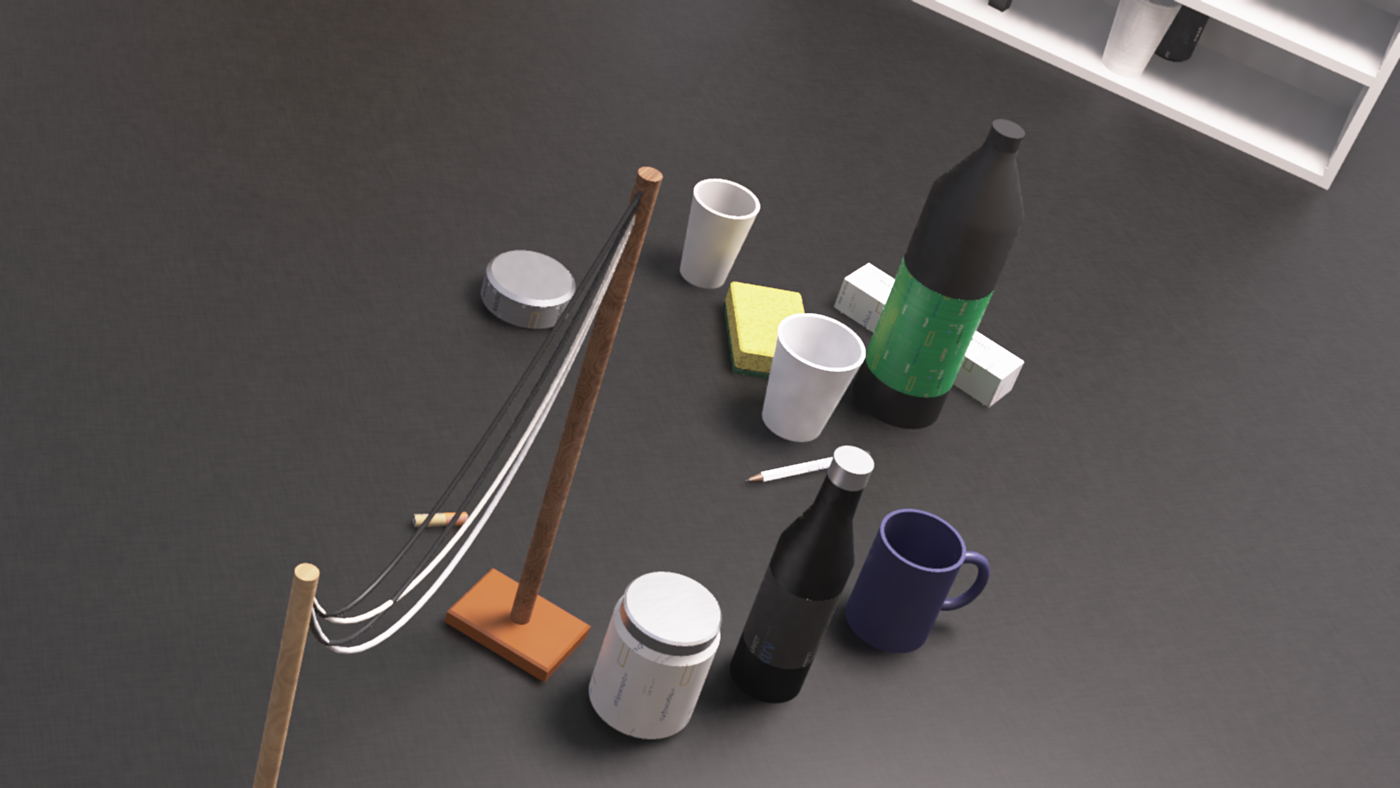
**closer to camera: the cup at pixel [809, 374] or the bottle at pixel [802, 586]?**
the bottle

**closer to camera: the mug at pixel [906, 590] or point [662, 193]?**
the mug at pixel [906, 590]

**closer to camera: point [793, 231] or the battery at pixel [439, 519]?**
the battery at pixel [439, 519]

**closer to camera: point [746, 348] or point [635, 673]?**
point [635, 673]

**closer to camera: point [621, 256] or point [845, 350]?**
point [621, 256]

